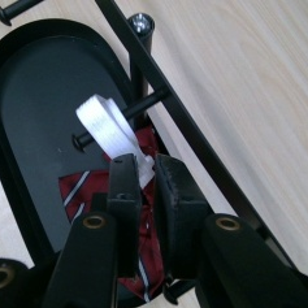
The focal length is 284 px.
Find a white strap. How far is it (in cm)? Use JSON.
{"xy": [108, 127], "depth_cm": 10.6}
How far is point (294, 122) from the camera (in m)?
0.29
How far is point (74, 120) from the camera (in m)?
0.30
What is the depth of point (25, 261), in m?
0.28
